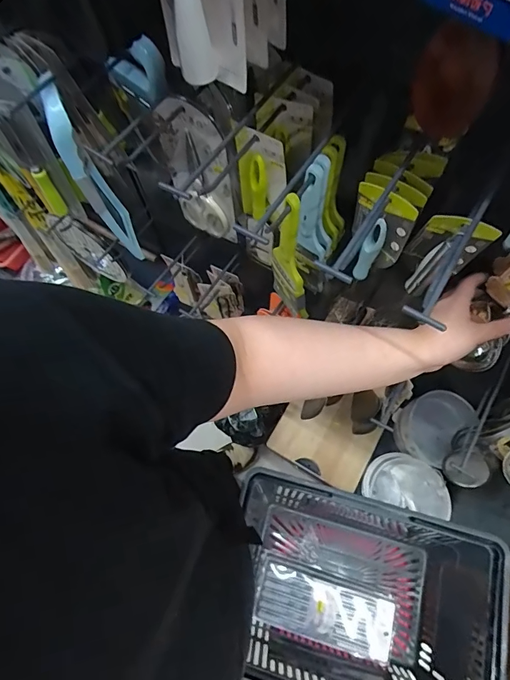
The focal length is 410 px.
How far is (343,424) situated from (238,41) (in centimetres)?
116.0

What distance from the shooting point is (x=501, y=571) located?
693mm

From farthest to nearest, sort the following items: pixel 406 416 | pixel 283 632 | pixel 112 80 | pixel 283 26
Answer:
pixel 406 416
pixel 283 632
pixel 112 80
pixel 283 26

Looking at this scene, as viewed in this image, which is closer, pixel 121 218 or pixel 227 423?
pixel 121 218

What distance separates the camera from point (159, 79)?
20.95 inches

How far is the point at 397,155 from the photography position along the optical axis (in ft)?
1.556

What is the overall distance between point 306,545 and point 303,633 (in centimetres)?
16.7

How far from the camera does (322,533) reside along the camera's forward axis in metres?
0.949

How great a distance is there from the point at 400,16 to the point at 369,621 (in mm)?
1097

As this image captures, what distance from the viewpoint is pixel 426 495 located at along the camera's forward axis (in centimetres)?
115.3

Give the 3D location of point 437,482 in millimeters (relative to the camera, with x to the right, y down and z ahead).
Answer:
(519, 406, 1160)

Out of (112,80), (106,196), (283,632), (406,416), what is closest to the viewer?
(112,80)

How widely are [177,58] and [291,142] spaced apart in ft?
0.583

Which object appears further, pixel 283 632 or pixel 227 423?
pixel 227 423

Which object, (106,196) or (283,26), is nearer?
(283,26)

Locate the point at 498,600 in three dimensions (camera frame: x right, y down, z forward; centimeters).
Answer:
(40.4, 43.3, 67.7)

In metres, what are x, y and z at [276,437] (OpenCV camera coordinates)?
(0.071, 0.319, 1.332)

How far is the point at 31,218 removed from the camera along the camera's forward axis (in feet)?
3.352

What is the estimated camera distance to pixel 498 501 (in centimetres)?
91.0

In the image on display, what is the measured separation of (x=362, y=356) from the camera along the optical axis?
1.484 feet

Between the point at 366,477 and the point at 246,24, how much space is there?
1132 mm

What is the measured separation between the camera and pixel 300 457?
131.3cm

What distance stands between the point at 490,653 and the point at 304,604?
1.078 ft
